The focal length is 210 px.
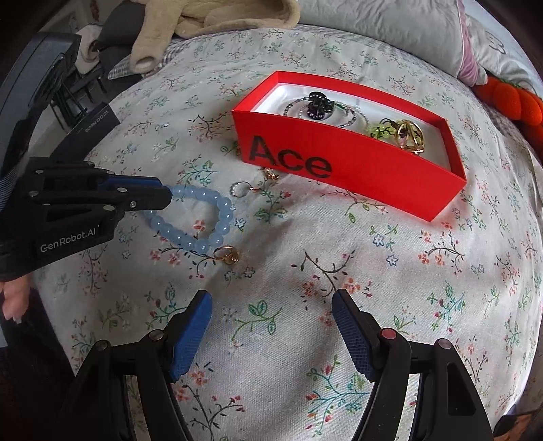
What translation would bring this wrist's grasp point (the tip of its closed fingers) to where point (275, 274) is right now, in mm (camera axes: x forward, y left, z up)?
(5, 0, 14)

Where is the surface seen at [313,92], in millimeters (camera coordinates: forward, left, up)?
(140, -34, 121)

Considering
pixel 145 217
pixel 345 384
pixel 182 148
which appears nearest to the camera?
pixel 345 384

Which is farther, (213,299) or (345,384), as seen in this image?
(213,299)

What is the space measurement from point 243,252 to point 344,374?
0.345 ft

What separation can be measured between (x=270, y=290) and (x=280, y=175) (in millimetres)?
100

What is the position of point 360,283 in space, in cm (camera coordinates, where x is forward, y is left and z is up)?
(12.9, -5.9, -2.9)

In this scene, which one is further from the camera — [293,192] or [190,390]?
[293,192]

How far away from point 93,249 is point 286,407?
0.215 metres

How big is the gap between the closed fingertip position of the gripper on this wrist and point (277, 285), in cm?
0.7

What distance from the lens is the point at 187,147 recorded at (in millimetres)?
199

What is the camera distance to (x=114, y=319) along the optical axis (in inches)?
4.95

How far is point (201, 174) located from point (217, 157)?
0.024 metres

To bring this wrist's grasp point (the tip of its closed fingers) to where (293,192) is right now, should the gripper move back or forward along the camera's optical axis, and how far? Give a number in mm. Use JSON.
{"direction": "forward", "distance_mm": 30}

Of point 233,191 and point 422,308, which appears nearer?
point 422,308

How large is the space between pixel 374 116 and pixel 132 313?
263 mm

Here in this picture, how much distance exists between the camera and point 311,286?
0.130 metres

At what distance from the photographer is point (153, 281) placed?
139 mm

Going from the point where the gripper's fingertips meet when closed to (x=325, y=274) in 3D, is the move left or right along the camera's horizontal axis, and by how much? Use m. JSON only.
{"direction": "right", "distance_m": 0.034}

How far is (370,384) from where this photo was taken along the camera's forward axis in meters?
0.095

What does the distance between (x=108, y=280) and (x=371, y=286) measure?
0.689 feet

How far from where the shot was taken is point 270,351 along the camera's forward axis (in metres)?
0.112

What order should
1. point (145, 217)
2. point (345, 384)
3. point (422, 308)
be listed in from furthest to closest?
point (145, 217), point (422, 308), point (345, 384)

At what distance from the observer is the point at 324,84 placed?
159mm

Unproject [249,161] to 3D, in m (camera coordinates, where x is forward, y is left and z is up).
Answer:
(0.179, 0.021, 0.070)

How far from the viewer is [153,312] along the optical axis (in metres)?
0.128

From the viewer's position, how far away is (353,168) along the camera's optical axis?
5.38 inches
